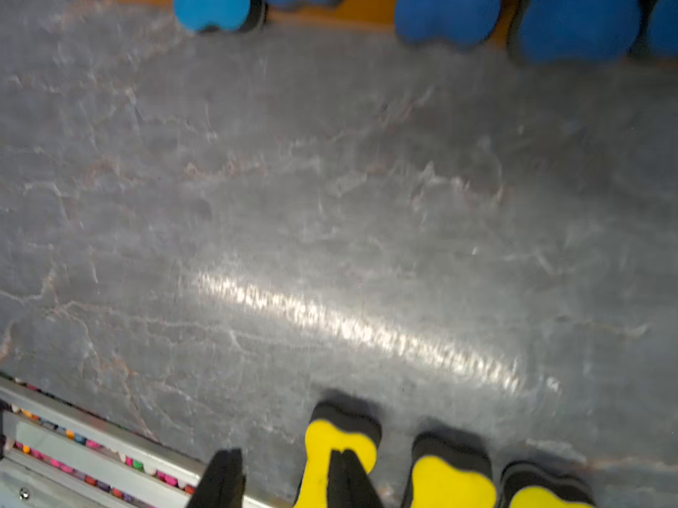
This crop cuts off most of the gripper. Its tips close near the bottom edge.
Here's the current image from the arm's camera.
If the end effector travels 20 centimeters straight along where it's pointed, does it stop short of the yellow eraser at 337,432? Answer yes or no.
no
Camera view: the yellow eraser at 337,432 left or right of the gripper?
Right, as far as I can tell.
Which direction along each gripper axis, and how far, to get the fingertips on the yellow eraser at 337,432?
It's 2.8 centimeters to the right, 9.1 centimeters down and 8.9 centimeters forward in the gripper's frame.
